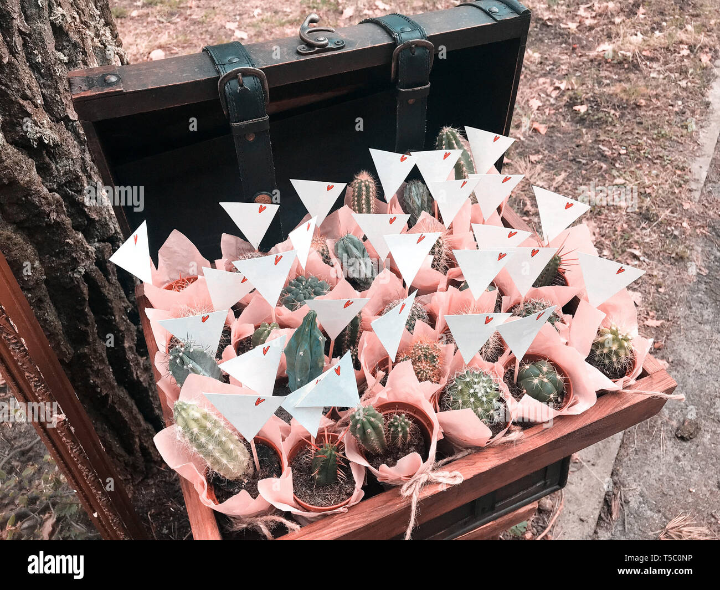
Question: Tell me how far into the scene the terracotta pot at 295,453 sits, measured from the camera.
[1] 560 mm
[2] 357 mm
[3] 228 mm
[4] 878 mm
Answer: 1

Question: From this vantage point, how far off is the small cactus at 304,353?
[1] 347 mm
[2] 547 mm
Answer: 2

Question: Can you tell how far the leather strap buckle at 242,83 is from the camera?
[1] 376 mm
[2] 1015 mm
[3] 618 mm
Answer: 3

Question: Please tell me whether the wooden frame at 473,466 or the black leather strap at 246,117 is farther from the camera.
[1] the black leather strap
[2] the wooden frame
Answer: 1

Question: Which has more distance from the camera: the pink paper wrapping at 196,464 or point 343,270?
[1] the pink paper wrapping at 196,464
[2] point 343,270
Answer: 2

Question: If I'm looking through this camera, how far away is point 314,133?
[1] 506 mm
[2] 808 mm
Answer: 2

